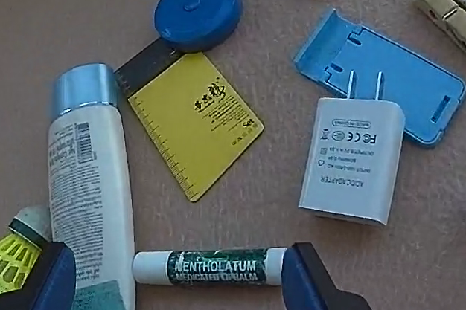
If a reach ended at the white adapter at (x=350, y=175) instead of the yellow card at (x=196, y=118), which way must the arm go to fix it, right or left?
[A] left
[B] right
[A]
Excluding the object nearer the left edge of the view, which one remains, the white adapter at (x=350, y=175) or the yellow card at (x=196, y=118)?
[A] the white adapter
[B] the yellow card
[A]
